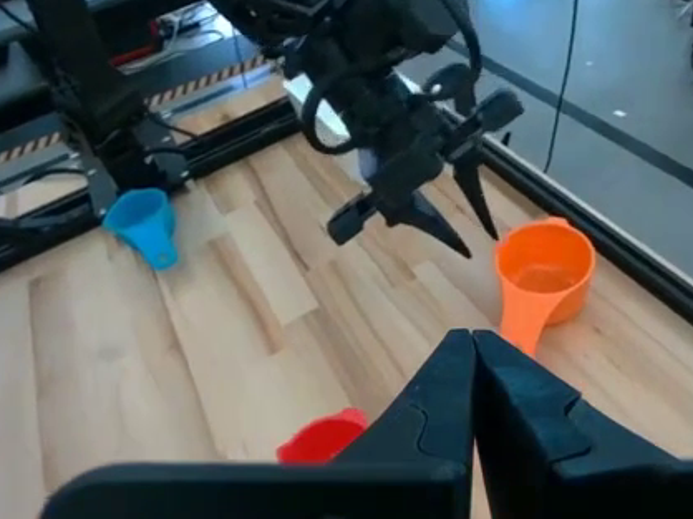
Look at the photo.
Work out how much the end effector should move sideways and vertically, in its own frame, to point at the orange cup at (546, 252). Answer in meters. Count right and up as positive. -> (+0.102, -0.116)
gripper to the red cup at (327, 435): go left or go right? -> left
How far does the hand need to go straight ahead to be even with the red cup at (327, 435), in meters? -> 0.229
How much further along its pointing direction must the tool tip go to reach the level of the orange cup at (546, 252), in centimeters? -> 37.4
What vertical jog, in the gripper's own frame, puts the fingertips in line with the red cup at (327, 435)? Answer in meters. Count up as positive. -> -0.207
